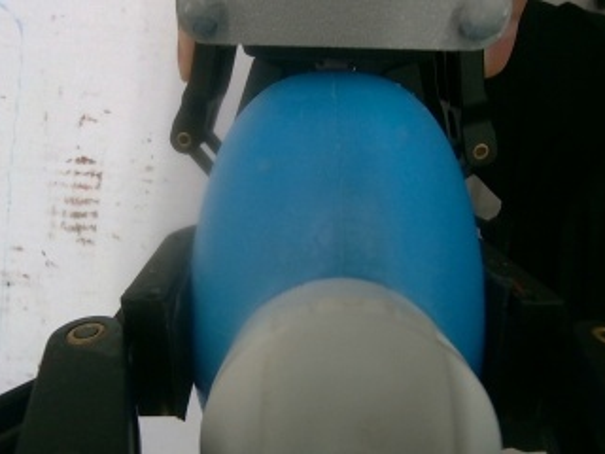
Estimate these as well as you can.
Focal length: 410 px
[request] Using depth, how far is the spot at pixel (172, 161) from the spot at pixel (21, 184)? (Unit: m) A rough figure will do. Return JSON.
[reply] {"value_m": 0.13}
[request] Measure the straight-line distance from the spot at pixel (520, 288) to the bottle at (341, 218). (Unit: m) A rough figure will do. Return JSON.
[reply] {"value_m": 0.04}
[request] Give the pixel coordinates of a whitish cap. Return JSON.
[reply] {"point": [350, 377]}
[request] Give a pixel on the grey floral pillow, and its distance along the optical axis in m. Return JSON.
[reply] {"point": null, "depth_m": null}
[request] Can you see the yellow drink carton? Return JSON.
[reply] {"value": false}
[request] Where along the depth axis is the spot at pixel (129, 244), counting from the camera? (Unit: m) A rough figure will do. Return JSON.
[reply] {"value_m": 0.33}
